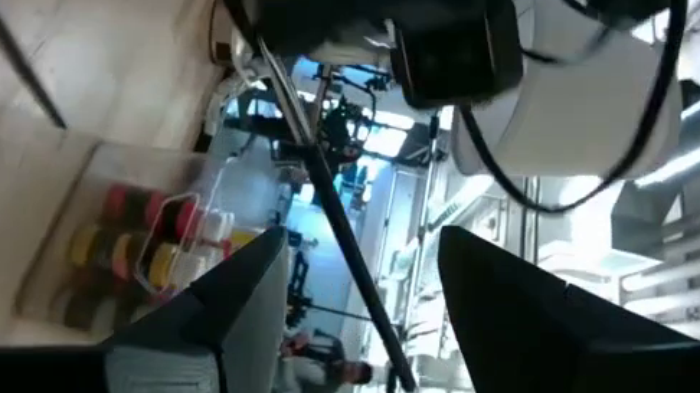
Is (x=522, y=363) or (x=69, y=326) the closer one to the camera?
(x=522, y=363)

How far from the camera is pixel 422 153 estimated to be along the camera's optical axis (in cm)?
456.6

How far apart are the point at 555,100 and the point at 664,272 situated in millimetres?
2636

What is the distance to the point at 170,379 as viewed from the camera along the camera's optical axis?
0.045m

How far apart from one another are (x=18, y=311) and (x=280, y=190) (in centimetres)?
464.9

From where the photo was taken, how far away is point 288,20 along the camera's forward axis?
13.2 centimetres

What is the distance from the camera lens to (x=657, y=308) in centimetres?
263.0

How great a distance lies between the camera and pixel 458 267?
0.096 m

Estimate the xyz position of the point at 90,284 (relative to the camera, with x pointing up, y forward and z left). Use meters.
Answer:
(-0.069, 0.361, 0.203)

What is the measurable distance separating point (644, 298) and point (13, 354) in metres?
3.224

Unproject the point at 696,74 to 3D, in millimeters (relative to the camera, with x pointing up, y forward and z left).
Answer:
(716, 2761, -2021)

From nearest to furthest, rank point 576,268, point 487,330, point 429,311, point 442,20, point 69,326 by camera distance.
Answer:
point 487,330 < point 442,20 < point 69,326 < point 576,268 < point 429,311

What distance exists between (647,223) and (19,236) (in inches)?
118.49

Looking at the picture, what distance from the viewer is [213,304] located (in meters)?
0.069

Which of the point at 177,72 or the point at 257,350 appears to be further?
the point at 177,72

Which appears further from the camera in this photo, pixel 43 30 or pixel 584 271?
pixel 584 271

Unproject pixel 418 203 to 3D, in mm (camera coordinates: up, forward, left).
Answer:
(-63, 4573, -653)

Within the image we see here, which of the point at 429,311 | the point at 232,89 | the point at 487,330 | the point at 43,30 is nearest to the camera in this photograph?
the point at 487,330

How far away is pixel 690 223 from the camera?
2515mm

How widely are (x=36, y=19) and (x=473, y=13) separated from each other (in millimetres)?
242

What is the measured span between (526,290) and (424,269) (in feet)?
14.762

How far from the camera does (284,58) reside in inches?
5.37

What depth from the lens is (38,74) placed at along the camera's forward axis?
0.872 ft
